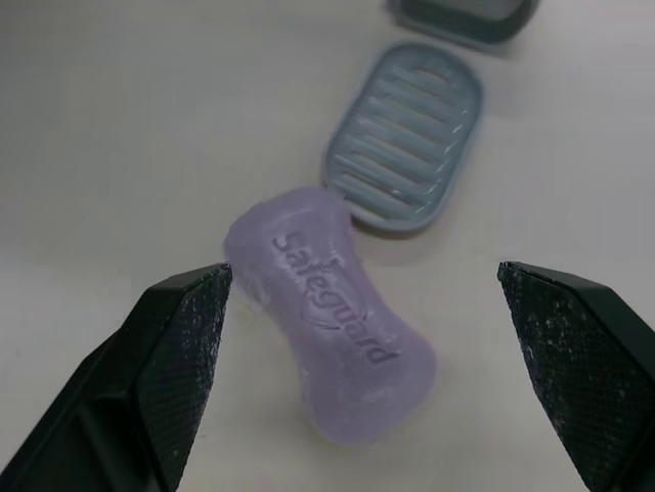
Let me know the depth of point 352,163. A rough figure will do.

It's roughly 16 cm from the lens.

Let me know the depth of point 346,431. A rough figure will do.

It's roughly 11 cm from the lens.

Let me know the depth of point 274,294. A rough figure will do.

It's roughly 12 cm from the lens.

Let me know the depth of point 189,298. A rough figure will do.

It's roughly 8 cm from the lens.

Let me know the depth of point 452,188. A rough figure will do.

It's roughly 16 cm from the lens.

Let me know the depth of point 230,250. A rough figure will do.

It's roughly 13 cm from the lens.

